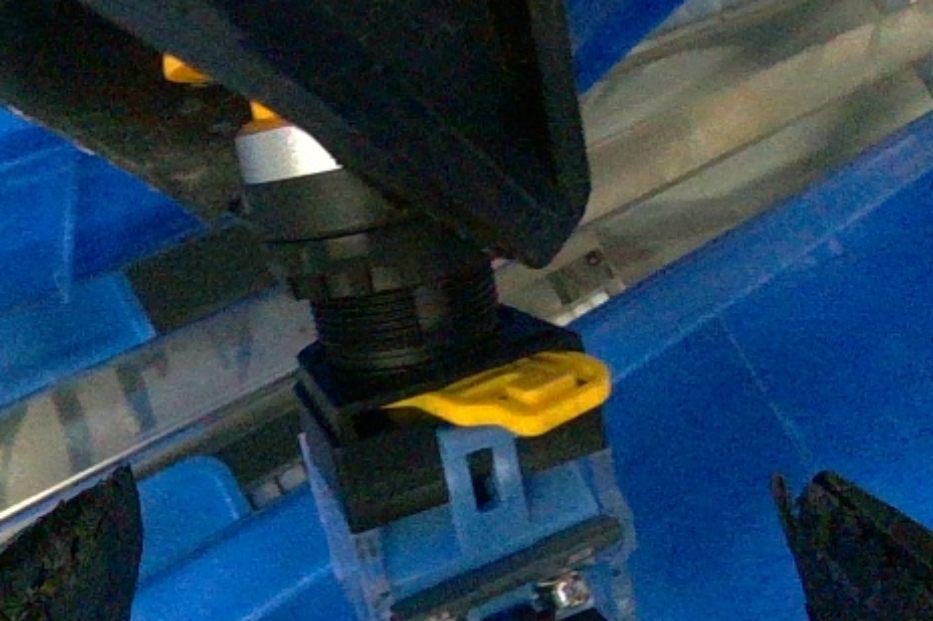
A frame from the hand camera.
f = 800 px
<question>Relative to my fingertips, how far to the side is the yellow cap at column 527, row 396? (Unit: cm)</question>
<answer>right 1.0 centimeters</answer>
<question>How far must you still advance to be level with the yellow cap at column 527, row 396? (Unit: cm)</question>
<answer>1.3 centimeters</answer>
